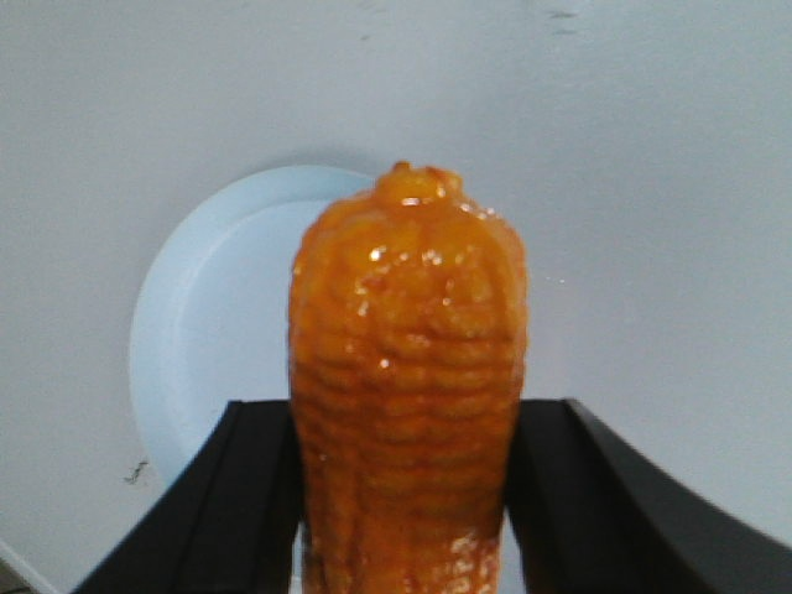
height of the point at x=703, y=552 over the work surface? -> Its height is 18.8 centimetres.
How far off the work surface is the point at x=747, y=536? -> It's 18.4 centimetres up.
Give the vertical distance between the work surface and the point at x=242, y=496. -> It's 19.1 centimetres up.
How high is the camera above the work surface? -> The camera is at 26.6 centimetres.
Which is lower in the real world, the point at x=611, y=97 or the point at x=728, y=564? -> It's the point at x=611, y=97.
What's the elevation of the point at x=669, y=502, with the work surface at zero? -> Its height is 17.9 centimetres.
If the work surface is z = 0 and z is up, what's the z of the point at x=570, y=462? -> Its height is 16.7 centimetres.
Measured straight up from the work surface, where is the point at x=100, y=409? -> It's 0.0 centimetres up.
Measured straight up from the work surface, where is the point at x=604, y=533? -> Its height is 17.9 centimetres.
